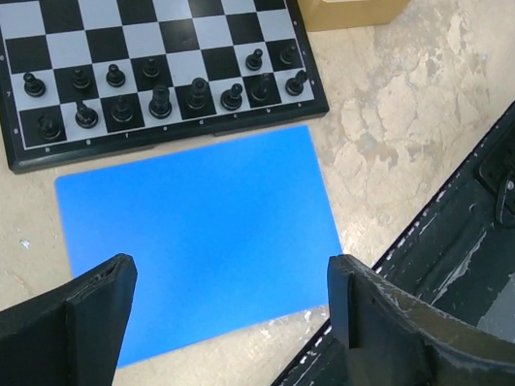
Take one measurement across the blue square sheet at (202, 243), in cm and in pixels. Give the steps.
Real span ≈ 15.7 cm
Edge pixels: (178, 153), (226, 332)
Span in the image = √((226 - 178)² + (332 - 153)²) = 185 px
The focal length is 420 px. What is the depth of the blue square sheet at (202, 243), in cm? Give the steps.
Distance from the camera = focal length × real span / span in the image = 420 × 15.7 / 185 = 35.6 cm
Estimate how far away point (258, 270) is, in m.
0.361
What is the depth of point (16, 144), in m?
0.325
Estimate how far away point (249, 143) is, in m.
0.375
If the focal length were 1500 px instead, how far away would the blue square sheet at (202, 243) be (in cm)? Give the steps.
Distance from the camera = focal length × real span / span in the image = 1500 × 15.7 / 185 = 127.3 cm
